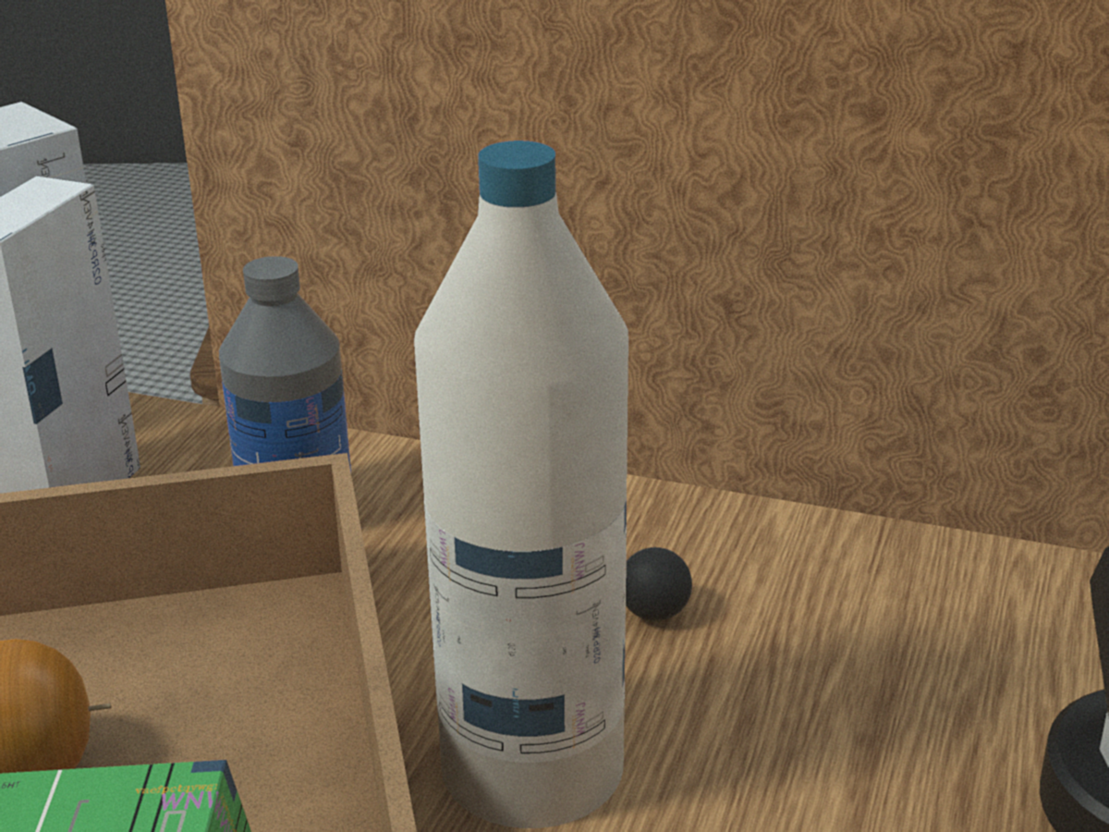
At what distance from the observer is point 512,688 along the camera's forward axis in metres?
0.707

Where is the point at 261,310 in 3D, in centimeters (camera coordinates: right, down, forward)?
(-16.1, -5.8, 89.1)

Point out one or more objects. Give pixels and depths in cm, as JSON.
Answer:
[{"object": "ball", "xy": [657, 583], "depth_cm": 85.7}, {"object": "bottle", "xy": [281, 373], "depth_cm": 88.9}]

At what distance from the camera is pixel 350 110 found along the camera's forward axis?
1.241m

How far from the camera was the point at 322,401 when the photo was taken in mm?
909

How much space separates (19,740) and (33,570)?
0.171 metres

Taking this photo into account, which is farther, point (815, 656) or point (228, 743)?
point (815, 656)

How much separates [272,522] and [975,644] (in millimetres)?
384

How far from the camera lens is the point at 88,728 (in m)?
0.761

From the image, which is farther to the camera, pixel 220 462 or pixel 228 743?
pixel 220 462

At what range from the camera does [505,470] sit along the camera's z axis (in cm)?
65.1

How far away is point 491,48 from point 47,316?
0.418m

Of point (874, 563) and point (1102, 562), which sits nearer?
point (1102, 562)

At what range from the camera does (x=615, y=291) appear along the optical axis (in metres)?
1.243

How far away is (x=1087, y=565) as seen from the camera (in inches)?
36.24

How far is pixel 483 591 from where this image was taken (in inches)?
26.94

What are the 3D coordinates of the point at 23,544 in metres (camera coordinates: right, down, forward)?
(-0.284, 0.069, 0.869)

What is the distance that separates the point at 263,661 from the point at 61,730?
5.34 inches
